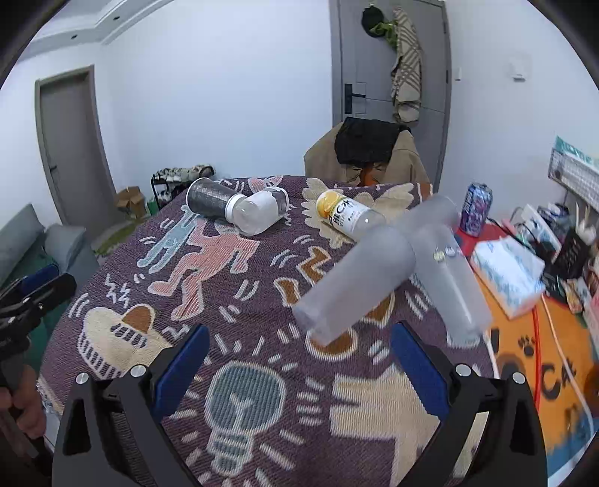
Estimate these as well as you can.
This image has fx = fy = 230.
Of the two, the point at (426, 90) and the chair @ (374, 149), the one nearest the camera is the chair @ (374, 149).
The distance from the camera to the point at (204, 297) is 304 millimeters.
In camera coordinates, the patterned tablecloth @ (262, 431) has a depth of 167 millimeters.
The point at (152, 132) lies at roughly 1671 millimeters from the camera.
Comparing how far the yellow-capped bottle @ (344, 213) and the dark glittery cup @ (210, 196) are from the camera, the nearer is the yellow-capped bottle.
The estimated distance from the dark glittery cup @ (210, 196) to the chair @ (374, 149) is 726 millimeters.
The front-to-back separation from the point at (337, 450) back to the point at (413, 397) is 31 millimeters.
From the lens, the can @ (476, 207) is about 377 millimeters away.
